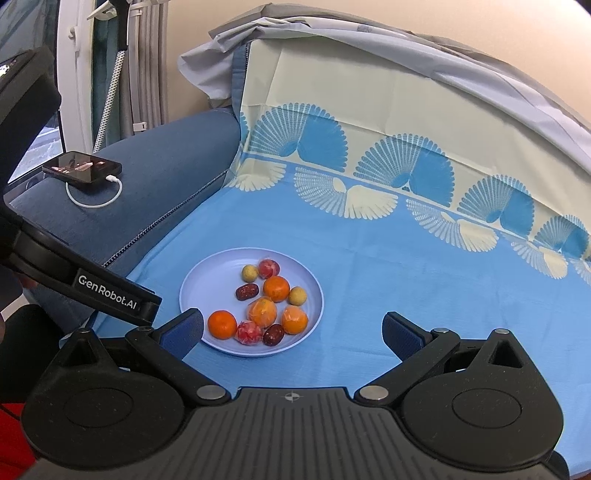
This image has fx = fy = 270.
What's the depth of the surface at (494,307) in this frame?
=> Looks like 0.404 meters.
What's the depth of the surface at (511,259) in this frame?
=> Looks like 0.525 meters.
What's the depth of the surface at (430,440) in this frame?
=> Looks like 0.038 meters.
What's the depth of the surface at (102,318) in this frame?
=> Looks like 0.306 meters.
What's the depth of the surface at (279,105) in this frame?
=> Looks like 0.655 meters.
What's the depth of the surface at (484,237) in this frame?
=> Looks like 0.587 meters.
